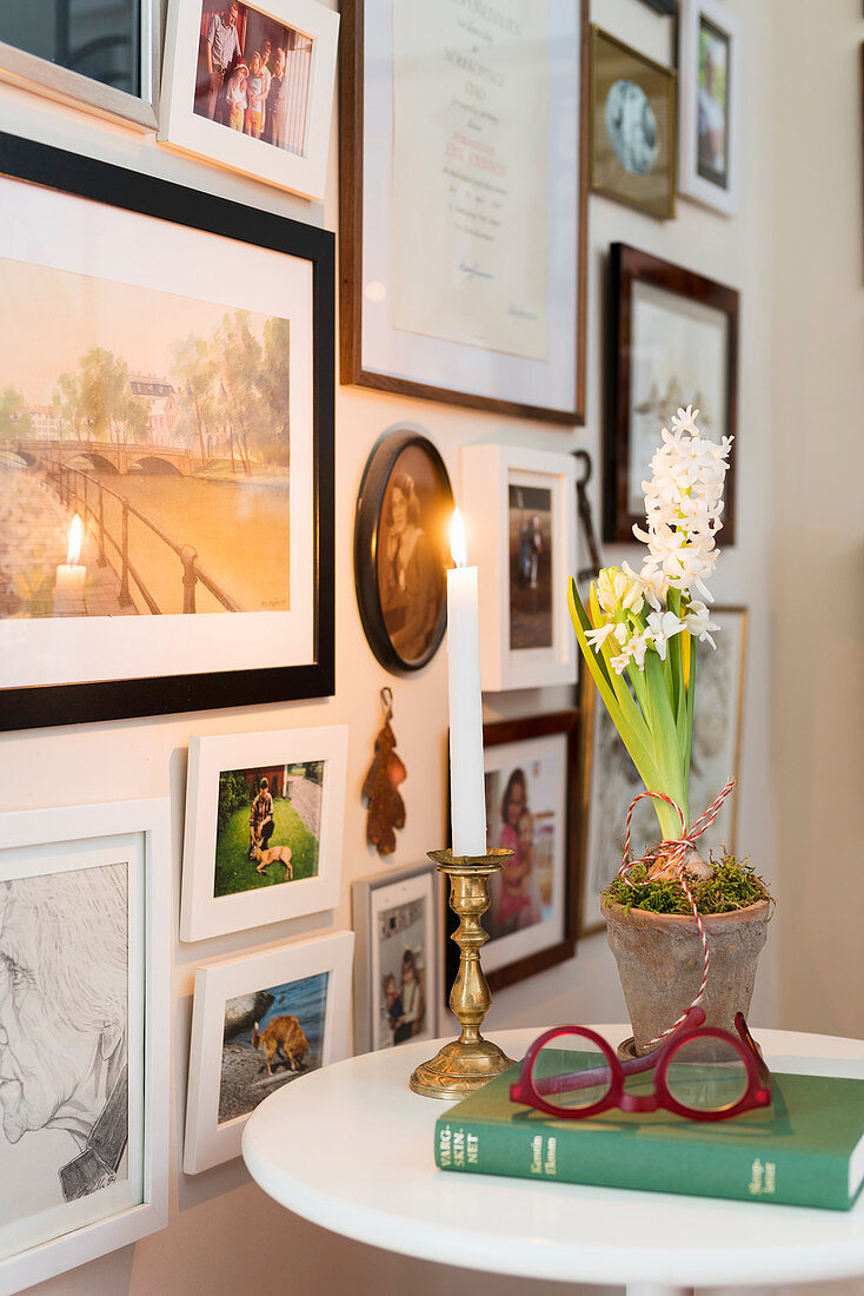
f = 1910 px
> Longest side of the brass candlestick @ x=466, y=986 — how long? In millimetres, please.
143 millimetres
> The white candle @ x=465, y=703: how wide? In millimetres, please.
18 millimetres
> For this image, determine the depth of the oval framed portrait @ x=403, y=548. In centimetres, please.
134.7 centimetres
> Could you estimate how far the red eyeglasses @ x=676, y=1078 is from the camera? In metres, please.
1.040 metres
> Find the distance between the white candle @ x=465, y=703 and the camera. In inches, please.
44.9 inches
